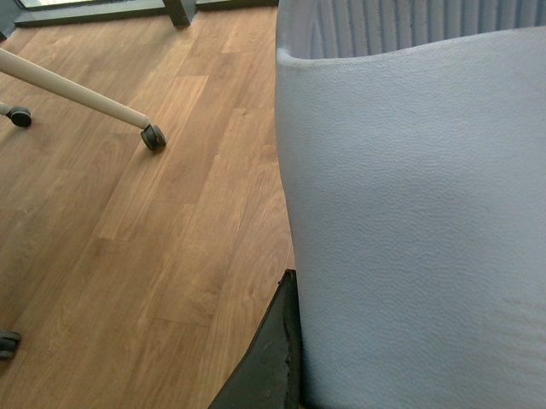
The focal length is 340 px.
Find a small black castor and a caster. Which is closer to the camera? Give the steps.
Small black castor: at (152, 135), depth: about 79.3 cm
Caster: at (20, 115), depth: about 96.9 cm
Depths: 79.3 < 96.9
Closer to the camera: small black castor
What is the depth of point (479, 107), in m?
0.062
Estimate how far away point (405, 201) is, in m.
0.062
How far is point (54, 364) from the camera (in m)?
0.580
